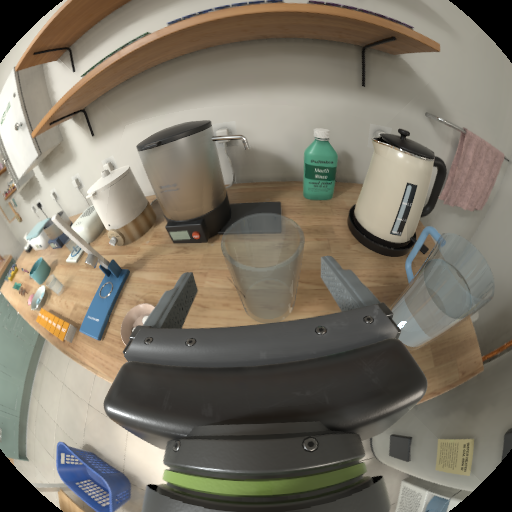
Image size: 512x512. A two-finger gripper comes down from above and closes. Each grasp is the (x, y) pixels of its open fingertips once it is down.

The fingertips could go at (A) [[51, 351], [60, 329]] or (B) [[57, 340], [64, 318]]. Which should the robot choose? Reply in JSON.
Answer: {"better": "B", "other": "finger_hits_object"}

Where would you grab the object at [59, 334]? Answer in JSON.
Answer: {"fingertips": [[51, 336], [59, 315]]}

